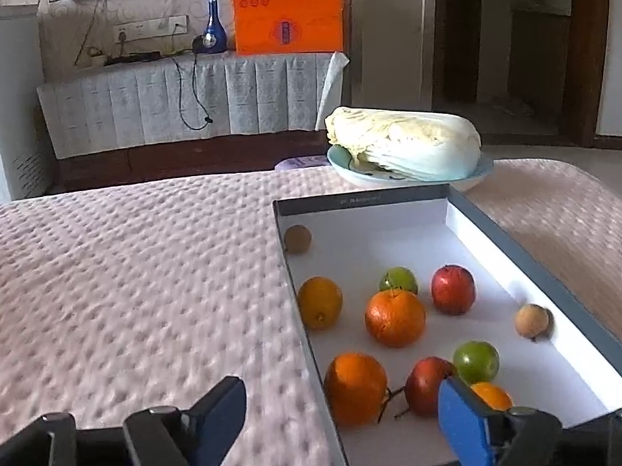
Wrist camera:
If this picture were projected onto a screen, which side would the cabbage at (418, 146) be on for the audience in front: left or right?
right
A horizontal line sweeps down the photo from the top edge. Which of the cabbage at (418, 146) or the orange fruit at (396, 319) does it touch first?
the cabbage
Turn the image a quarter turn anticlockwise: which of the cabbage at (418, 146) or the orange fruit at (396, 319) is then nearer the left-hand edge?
the cabbage
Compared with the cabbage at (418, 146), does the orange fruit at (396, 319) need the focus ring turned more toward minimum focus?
yes
